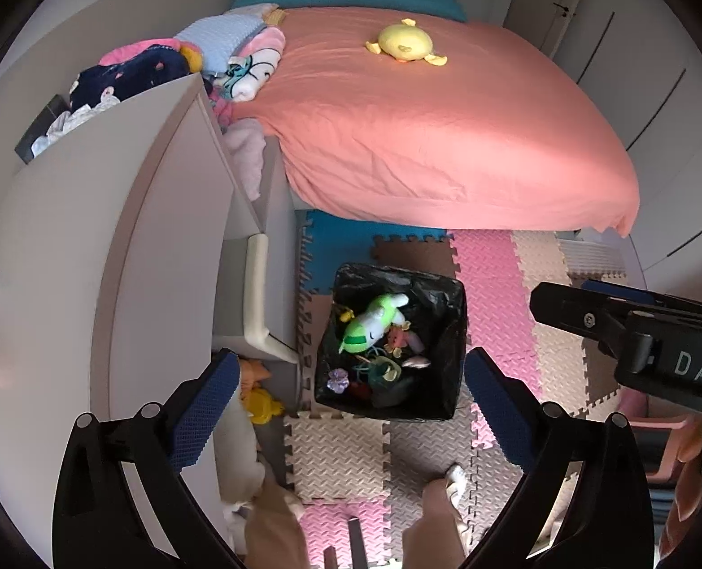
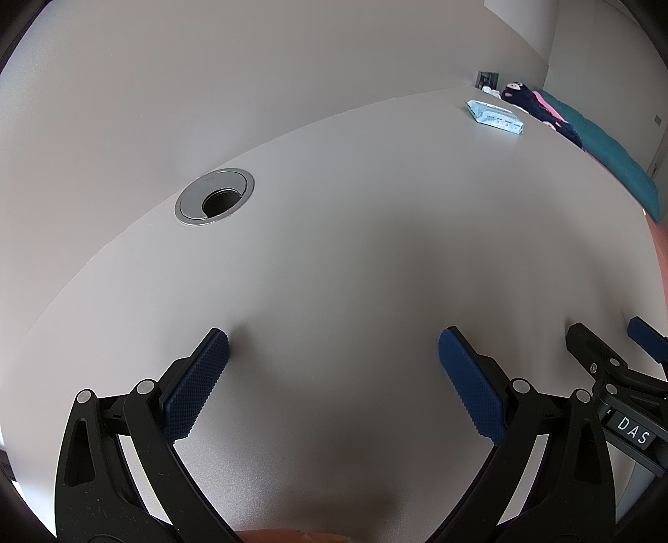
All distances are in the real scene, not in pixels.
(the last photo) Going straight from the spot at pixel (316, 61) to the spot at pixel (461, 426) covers 28.5 cm.
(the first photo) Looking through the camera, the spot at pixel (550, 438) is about 5.2 cm away.
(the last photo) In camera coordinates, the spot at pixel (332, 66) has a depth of 19.6 cm.
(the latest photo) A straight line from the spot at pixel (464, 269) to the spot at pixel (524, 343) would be 5.6 cm long.
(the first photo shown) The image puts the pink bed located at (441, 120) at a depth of 57.4 cm.
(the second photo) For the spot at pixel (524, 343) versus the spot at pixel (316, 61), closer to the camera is the spot at pixel (524, 343).
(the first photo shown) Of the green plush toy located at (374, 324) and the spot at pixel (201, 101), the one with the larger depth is the green plush toy located at (374, 324).
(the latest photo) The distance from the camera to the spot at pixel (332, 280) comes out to 13.1 cm.
